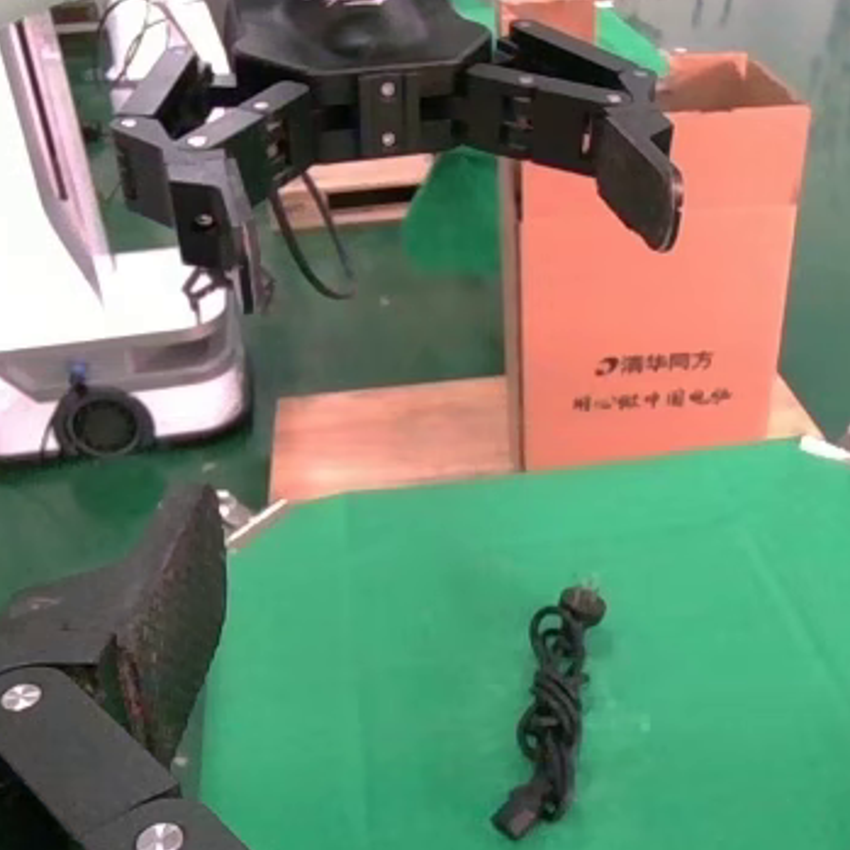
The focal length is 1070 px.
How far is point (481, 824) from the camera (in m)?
0.655
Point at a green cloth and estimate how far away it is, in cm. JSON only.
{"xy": [778, 744], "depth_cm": 69.6}
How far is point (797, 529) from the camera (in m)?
0.883
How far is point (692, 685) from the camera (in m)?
0.742
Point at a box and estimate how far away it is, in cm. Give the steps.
Pixel: (641, 327)
Edge pixels: (504, 265), (789, 256)
Size in pixels = sqrt((789 - 504)^2 + (265 - 256)^2) = 285 px
Physical size ≈ 39.3 cm
Depth = focal length * physical size / size in pixels = 1070 * 39.3 / 285 = 147.5 cm
